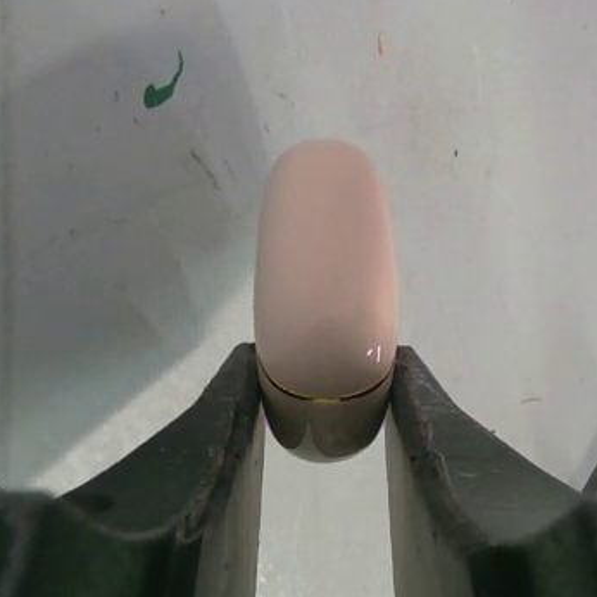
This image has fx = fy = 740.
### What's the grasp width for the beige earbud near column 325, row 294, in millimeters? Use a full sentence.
The beige earbud near column 325, row 294 is roughly 23 mm across.

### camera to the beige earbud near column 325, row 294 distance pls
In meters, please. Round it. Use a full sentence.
In this image, the depth of the beige earbud near column 325, row 294 is roughly 0.12 m.

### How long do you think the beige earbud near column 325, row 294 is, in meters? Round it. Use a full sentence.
Tip to tip, the beige earbud near column 325, row 294 measures about 0.06 m.

